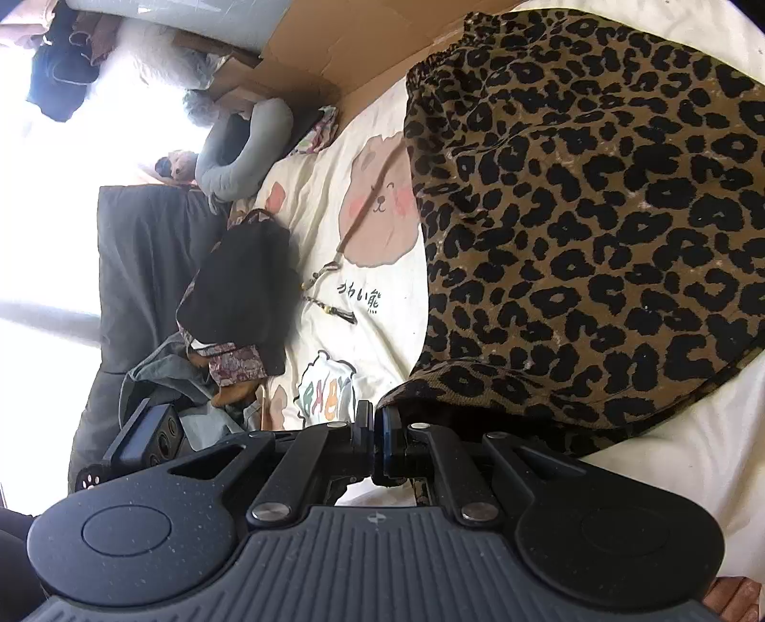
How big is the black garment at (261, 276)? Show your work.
Physical size ≈ 22.9 cm
Endpoints: (230, 342), (285, 228)
Size in pixels = √((285 - 230)² + (342 - 228)²) = 127 px
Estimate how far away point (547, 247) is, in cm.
20.8
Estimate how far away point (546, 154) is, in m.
0.201
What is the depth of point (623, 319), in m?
0.158
